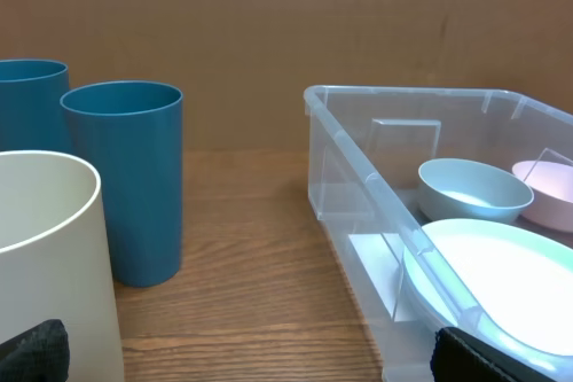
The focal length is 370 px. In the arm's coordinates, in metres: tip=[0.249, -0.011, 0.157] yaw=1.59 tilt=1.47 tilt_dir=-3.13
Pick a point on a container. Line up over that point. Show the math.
Container: at (383, 127)
Spot straight below the gripper: below the picture
Offset right in the picture ≈ 0.164 m
Offset up in the picture ≈ 0.380 m
Picture right, in the arm's axes = (cos(yaw), sin(yaw)) = (cos(1.59), sin(1.59)) = (-0.019, 1.000)
Picture up, in the arm's axes = (-sin(yaw), cos(yaw)) = (-1.000, -0.019)
Move = offset right × picture right + offset up × picture up = 0.164 × (-0.019, 1.000) + 0.380 × (-1.000, -0.019) = (-0.383, 0.157) m
New position = tip + move = (0.249, -0.011) + (-0.383, 0.157) = (-0.134, 0.146) m
Length of the move = √((-0.383)² + 0.157²) = 0.414 m
Lined up to begin with (within 0.02 m)? 0.414 ≥ 0.02, so no
